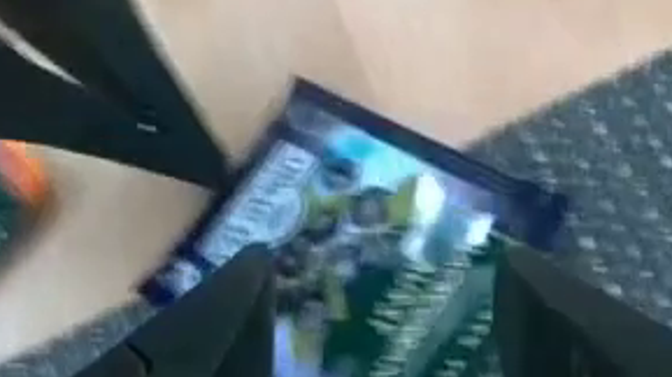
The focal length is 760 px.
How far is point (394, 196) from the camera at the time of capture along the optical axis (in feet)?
0.530

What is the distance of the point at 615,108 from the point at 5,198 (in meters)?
0.152

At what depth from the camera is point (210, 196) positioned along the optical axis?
0.590 ft

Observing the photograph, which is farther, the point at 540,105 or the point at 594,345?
the point at 540,105

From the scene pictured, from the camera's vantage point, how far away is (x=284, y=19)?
193 millimetres

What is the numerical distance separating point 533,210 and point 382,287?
3.4 centimetres

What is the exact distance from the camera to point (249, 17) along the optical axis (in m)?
0.197

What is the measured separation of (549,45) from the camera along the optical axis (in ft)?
0.544

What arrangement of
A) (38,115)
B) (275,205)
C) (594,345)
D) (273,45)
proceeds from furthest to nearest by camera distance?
(273,45), (275,205), (38,115), (594,345)

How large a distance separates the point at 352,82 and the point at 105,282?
75 millimetres

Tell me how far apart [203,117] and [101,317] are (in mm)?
54

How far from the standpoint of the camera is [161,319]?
79 millimetres

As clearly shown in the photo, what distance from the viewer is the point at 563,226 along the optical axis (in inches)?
5.87

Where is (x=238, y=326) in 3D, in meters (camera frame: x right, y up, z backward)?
(-0.010, -0.014, -0.078)

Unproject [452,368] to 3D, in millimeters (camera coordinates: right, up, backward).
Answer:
(22, -34, -145)

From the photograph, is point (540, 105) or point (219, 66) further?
point (219, 66)

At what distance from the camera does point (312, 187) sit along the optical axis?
169 millimetres

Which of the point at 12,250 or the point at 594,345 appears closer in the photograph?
the point at 594,345

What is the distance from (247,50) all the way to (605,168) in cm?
9.3

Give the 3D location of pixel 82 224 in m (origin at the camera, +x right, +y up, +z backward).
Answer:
(-0.064, -0.009, -0.188)

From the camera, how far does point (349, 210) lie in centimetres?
16.4

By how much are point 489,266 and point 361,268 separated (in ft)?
0.086

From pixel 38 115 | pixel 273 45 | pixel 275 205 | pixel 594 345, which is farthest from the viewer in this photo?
pixel 273 45
